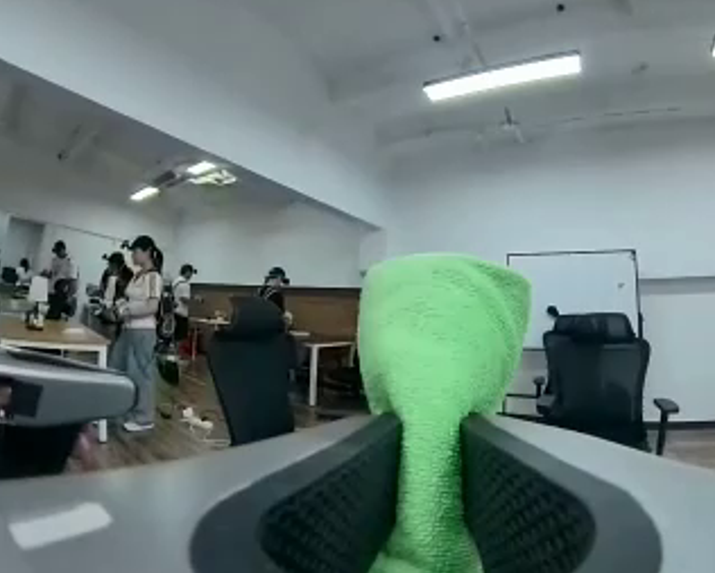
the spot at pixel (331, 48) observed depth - 2.72 meters.
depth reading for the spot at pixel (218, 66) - 2.26 meters.
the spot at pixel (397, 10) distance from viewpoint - 2.17 meters.
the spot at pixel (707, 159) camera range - 2.03 meters.
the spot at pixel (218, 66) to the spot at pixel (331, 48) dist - 1.06 meters.
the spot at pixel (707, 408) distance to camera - 2.03 meters.
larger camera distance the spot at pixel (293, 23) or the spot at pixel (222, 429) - The spot at pixel (222, 429).
